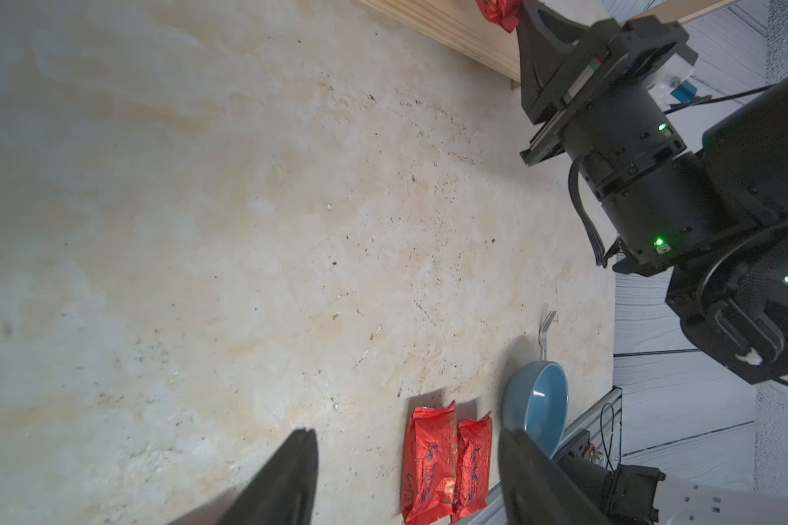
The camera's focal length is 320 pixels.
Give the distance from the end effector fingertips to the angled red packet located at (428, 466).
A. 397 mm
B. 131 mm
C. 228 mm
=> C
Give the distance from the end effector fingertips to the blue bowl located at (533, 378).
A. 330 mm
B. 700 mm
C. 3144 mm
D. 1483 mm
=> A
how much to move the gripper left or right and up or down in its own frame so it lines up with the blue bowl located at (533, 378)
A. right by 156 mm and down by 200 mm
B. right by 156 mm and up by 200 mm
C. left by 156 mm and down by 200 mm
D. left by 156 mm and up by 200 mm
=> A
